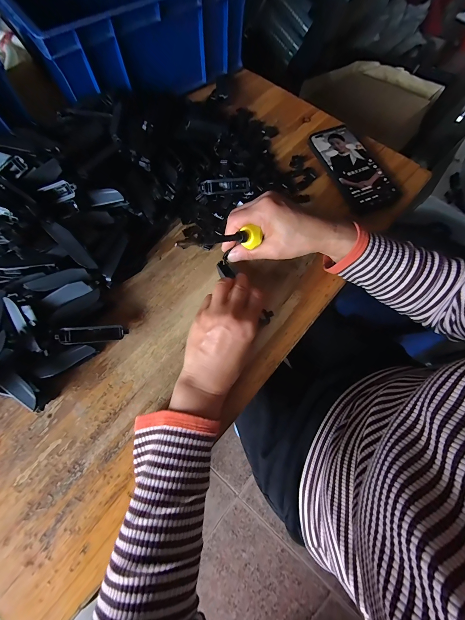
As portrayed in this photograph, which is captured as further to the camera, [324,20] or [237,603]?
[324,20]

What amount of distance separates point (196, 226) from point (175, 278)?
0.085 m

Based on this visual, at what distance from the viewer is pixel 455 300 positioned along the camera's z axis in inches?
11.26

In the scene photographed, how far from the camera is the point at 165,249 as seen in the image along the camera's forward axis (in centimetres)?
35.2

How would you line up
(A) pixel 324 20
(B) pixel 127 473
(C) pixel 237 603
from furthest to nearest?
(A) pixel 324 20
(C) pixel 237 603
(B) pixel 127 473

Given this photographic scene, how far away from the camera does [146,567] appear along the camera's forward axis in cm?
17.8

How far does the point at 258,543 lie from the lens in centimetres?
83.0

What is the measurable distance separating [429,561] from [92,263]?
361mm

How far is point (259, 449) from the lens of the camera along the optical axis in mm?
394

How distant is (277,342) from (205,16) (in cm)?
51.9

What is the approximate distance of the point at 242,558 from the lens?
0.812 meters

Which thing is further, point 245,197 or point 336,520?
point 245,197

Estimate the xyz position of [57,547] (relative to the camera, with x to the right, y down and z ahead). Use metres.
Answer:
(-0.163, 0.222, 0.234)

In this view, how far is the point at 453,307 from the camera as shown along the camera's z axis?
28.9cm

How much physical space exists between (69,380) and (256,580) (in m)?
0.959

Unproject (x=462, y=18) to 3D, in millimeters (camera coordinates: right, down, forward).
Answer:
(1337, -1694, 1456)

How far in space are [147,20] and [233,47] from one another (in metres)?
0.174

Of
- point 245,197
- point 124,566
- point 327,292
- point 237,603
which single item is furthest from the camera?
point 237,603

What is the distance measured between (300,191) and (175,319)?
27.3 cm

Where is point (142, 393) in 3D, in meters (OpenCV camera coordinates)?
(-0.101, 0.095, 0.283)

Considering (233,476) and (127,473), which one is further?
(233,476)

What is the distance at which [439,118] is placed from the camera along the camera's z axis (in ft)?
2.793

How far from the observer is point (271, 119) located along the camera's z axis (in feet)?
1.462
